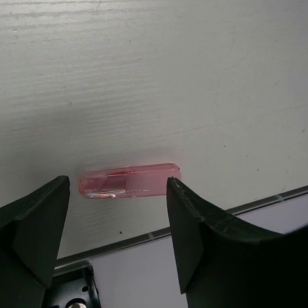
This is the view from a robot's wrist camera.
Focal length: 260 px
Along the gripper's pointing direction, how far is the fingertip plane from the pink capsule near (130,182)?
3.1 cm
